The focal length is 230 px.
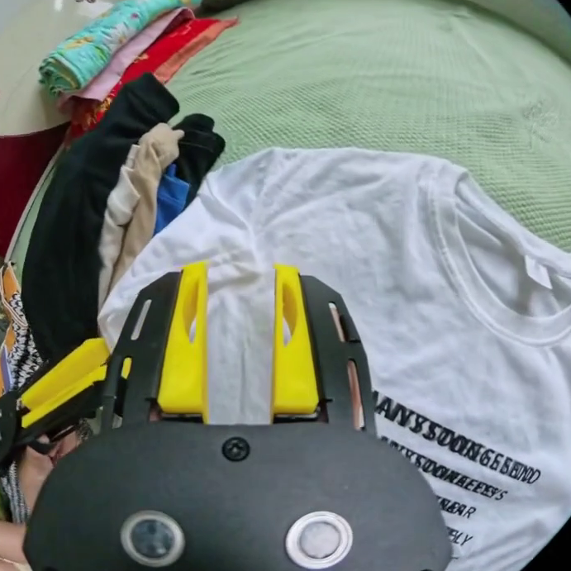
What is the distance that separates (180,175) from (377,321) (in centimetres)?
22.8

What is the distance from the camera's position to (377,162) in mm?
200

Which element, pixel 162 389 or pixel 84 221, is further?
pixel 84 221

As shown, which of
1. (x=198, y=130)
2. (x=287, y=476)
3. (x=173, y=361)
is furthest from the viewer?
(x=198, y=130)

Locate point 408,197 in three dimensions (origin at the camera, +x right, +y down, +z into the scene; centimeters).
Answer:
(11.2, -7.5, 18.5)

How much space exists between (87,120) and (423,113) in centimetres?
77.8

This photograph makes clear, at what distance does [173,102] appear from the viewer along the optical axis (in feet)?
0.59

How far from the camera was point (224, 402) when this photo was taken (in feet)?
0.63

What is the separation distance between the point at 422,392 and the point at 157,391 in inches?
7.02

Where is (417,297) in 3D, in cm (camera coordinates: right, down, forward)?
(10.5, 1.0, 16.9)

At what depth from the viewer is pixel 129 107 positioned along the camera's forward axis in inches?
5.75

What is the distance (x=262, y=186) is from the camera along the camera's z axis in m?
0.23

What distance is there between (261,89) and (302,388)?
0.40m

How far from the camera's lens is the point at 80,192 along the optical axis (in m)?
0.15

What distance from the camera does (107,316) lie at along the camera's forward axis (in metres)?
0.17

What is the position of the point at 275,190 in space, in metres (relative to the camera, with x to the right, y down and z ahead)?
(-0.008, -0.096, 0.223)

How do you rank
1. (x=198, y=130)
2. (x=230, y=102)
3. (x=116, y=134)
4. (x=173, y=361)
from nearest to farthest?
(x=173, y=361)
(x=116, y=134)
(x=198, y=130)
(x=230, y=102)

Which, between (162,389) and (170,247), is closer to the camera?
(162,389)

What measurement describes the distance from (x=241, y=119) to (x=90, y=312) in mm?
313

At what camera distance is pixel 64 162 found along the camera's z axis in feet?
0.66

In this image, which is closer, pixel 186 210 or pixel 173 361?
pixel 173 361

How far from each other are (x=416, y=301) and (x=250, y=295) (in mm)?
140

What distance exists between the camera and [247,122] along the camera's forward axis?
0.26m
